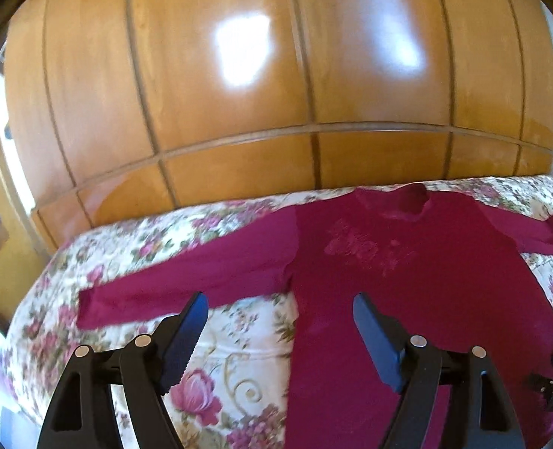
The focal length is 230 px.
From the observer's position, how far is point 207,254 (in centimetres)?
37.2

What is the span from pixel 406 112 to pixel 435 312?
1.533ft

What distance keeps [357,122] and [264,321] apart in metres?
0.47

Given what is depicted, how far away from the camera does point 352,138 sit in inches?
19.90

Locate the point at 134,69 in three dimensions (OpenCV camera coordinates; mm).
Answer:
(-349, -386, 394)

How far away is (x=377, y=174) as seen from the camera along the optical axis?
552mm

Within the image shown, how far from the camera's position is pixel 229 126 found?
49.7cm

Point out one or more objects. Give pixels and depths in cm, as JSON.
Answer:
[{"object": "wooden wardrobe", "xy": [244, 97], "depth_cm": 45.9}, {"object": "flowered bed cover", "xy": [221, 383], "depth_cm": 20.1}]

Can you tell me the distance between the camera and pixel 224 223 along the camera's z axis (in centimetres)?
44.6

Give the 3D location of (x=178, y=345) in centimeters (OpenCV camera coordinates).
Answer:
(-3.5, 4.3, 6.9)

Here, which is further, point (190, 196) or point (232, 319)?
point (190, 196)

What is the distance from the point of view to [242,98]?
46.1cm

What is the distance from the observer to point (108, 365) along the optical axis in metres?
0.05

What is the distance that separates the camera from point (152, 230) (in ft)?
1.56

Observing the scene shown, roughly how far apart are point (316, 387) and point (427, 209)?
35.1 cm

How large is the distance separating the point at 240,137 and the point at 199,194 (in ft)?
0.63

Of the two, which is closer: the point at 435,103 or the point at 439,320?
the point at 439,320

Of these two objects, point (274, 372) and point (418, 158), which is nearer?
point (274, 372)
